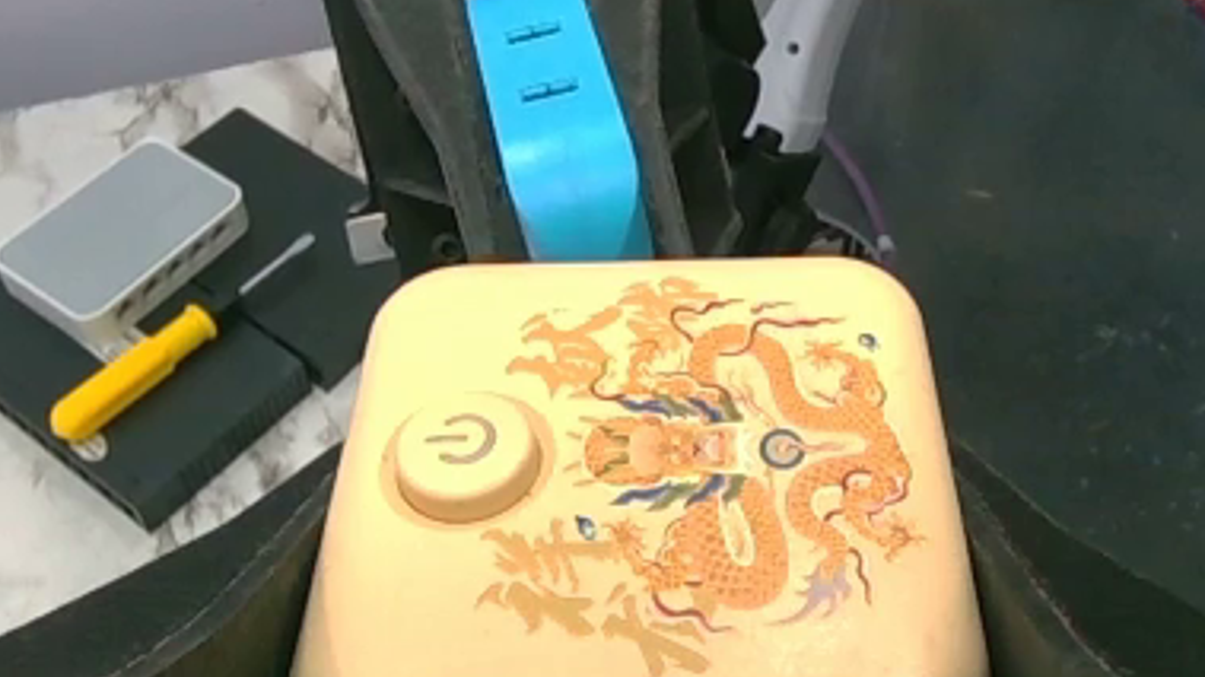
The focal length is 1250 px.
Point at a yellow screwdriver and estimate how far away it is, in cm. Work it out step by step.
Location: (151, 363)
Opposite edges: (55, 435), (311, 236)
Apparent size = √((311 - 55)² + (435 - 236)²) = 324 px
Actual size ≈ 15.3 cm
Distance = focal length × actual size / apparent size = 1250 × 15.3 / 324 = 59.0 cm
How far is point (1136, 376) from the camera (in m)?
0.674
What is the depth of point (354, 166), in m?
0.708
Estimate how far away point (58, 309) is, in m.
0.575
